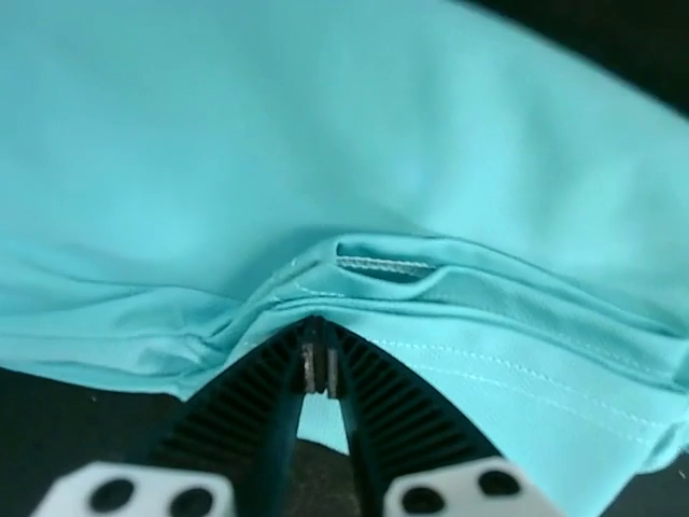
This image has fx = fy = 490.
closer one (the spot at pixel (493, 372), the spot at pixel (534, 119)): the spot at pixel (534, 119)
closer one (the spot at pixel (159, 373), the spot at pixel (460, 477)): the spot at pixel (460, 477)
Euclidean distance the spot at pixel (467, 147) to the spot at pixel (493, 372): 6.6 cm
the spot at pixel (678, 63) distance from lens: 12.0 cm
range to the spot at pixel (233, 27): 11.8 cm
